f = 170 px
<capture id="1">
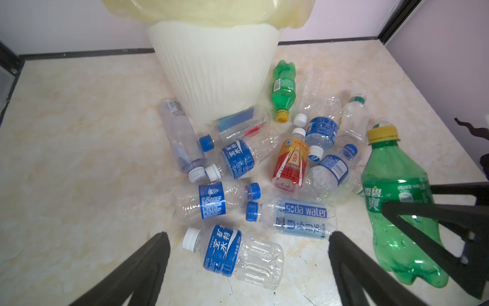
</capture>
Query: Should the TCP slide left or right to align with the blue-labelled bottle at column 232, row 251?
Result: left
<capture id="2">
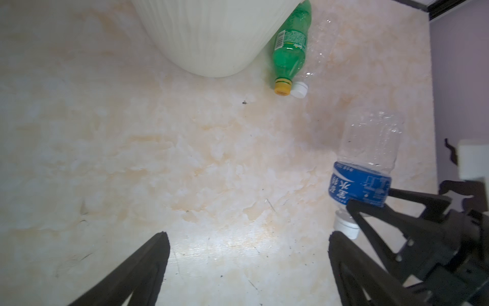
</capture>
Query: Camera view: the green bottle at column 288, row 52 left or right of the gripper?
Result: right
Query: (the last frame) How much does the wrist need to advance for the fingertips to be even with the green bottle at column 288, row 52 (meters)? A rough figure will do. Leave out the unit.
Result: 0.27
